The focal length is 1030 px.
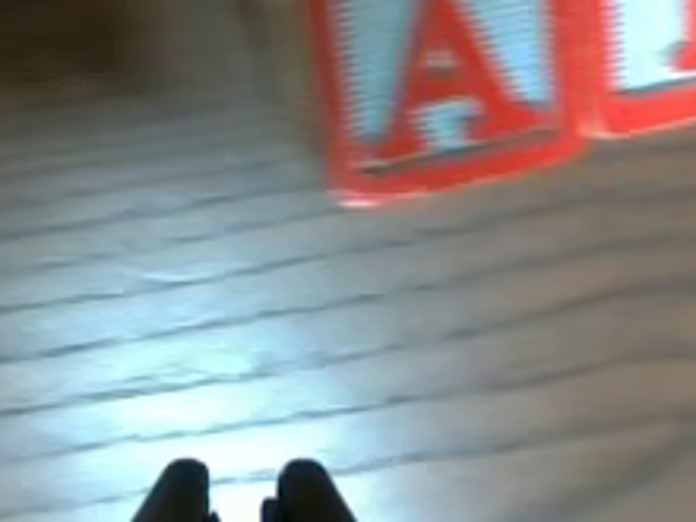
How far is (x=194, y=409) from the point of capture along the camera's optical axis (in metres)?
0.15

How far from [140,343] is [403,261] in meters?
0.04

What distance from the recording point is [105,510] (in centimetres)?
15.2

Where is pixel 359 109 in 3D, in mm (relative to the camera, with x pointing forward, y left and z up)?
(109, -1, 16)

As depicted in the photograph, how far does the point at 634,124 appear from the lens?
0.386ft

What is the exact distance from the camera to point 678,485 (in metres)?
0.18

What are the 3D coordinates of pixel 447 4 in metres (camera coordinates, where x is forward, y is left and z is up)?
(0.108, -0.010, 0.027)

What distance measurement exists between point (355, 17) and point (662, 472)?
104mm

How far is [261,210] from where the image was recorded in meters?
0.14

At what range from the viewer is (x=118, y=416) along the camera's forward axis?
5.79 inches

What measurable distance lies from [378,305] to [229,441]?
3.0 cm

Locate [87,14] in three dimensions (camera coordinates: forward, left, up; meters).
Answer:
(0.126, 0.033, 0.031)

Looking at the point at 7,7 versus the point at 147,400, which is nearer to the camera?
the point at 7,7

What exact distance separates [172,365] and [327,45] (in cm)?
6.0

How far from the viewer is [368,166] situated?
11.1 centimetres

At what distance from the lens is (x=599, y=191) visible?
155 millimetres

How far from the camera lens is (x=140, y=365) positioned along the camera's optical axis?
14.5 cm

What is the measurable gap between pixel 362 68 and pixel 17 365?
67 millimetres

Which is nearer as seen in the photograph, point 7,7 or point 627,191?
point 7,7

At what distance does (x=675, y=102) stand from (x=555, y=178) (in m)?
0.04

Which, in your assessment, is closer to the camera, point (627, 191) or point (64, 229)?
point (64, 229)
